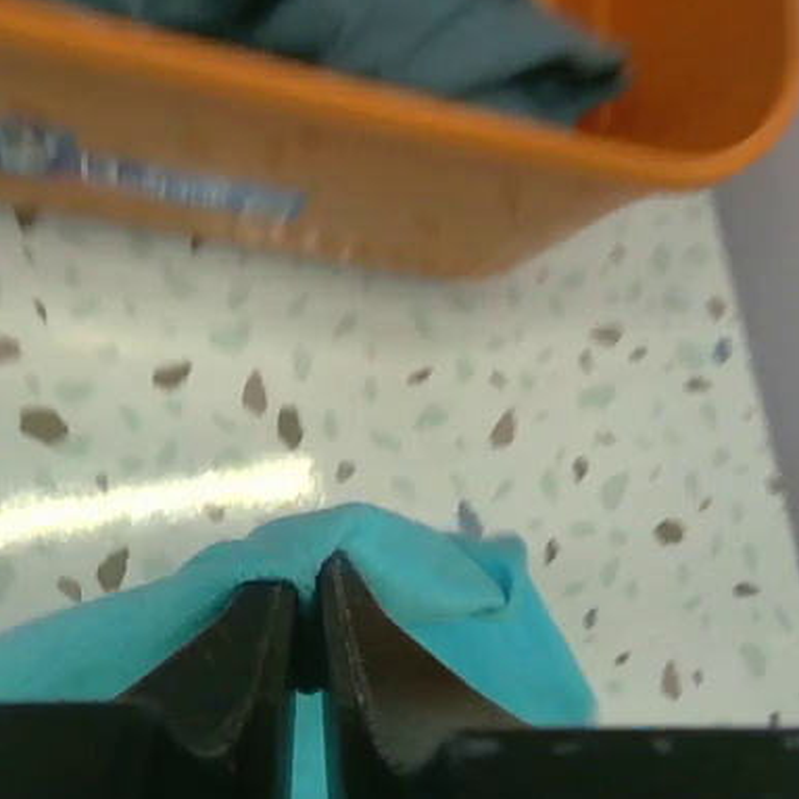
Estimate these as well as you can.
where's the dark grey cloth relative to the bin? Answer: The dark grey cloth is in the orange bin.
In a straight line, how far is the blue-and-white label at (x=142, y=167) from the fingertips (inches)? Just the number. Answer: 8.0
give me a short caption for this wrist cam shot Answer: Gripper at a turquoise cloth on a speckled table
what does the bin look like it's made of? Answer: Looks like plastic.
